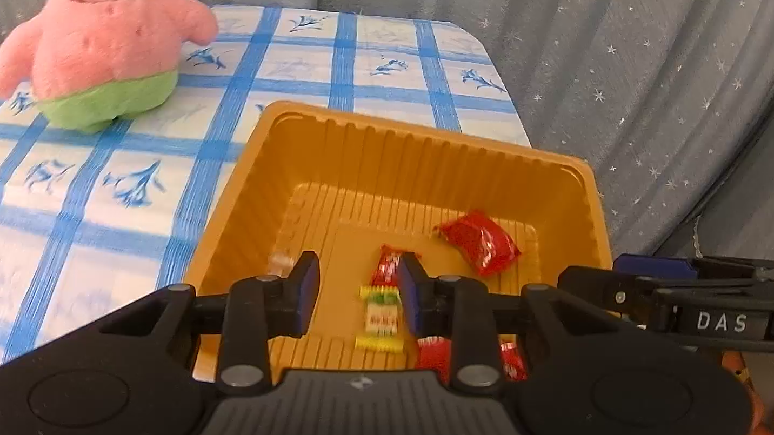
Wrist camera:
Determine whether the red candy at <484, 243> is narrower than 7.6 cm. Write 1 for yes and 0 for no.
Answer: 1
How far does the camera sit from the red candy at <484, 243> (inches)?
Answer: The red candy at <484, 243> sits about 11.1 in away.
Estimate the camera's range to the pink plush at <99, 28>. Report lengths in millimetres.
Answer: I'd say 286 mm.
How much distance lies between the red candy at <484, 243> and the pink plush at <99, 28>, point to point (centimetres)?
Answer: Approximately 36.5 cm.
